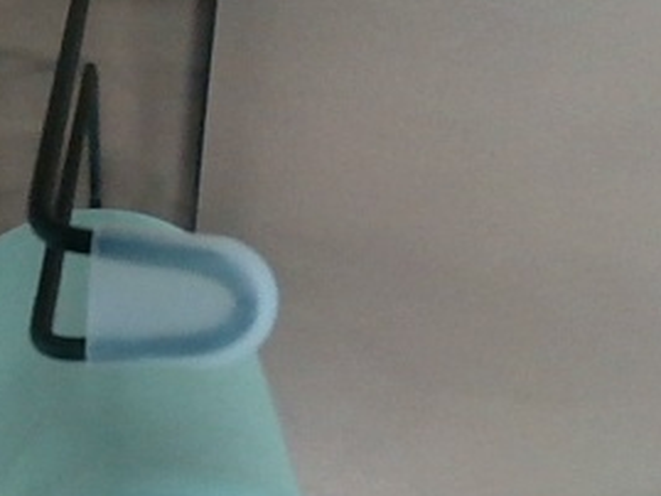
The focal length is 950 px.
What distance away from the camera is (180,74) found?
0.860 ft

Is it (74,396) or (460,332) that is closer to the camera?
(74,396)

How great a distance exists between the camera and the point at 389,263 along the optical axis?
30.2 cm

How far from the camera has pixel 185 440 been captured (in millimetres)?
148

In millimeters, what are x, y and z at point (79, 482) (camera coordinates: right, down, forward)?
(-39, 36, 142)

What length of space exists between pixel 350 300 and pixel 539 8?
0.341 feet

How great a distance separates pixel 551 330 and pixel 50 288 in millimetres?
225

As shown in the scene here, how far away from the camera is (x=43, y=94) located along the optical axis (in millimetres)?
261

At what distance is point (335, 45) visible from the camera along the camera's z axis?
0.262 meters

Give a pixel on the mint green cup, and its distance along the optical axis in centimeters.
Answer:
(126, 492), 14.1 centimeters

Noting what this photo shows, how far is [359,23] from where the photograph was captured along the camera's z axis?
260 mm

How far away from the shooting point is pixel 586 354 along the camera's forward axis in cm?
32.9

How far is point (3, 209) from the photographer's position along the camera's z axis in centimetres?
27.8

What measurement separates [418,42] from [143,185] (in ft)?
0.288

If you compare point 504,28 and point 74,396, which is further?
point 504,28

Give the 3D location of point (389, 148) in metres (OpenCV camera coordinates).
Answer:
(0.016, -0.028, 0.281)

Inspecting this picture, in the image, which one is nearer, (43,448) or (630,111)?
(43,448)

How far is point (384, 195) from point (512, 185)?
0.124 ft

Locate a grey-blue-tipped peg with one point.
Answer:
(151, 295)
